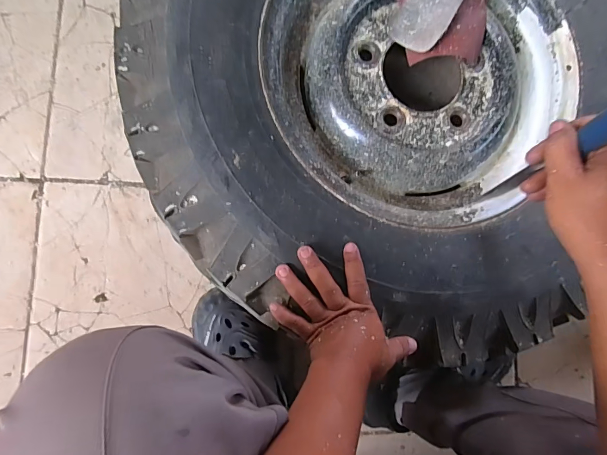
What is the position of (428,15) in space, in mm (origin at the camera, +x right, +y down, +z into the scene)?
(173, -288, 511)

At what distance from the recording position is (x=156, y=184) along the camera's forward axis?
454 mm

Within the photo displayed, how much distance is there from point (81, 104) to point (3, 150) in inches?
5.27

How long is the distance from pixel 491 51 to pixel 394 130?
0.626 ft

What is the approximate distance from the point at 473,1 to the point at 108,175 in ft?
1.985

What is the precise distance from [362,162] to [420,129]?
0.096 m

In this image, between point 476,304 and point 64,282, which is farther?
point 64,282

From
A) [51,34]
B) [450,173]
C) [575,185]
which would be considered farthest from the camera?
[51,34]

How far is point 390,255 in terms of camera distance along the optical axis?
434 millimetres

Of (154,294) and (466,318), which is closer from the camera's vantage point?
(466,318)

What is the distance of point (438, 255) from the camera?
0.442m

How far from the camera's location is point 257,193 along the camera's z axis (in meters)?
0.420

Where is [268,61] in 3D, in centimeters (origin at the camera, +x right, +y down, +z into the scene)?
(-4.3, -21.0, 48.3)

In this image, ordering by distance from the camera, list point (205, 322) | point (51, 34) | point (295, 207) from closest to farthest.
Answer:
point (295, 207)
point (205, 322)
point (51, 34)

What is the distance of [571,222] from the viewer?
0.930 feet

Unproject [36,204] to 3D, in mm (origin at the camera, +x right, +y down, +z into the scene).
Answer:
(-414, -34, 599)

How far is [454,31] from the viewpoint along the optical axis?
504mm

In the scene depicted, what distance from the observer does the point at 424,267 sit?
0.432 m

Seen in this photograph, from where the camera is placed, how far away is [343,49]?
1.664 feet

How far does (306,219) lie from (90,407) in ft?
0.951

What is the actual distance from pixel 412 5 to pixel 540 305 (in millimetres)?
436

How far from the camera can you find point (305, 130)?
0.513 m

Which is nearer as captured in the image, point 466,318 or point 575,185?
point 575,185
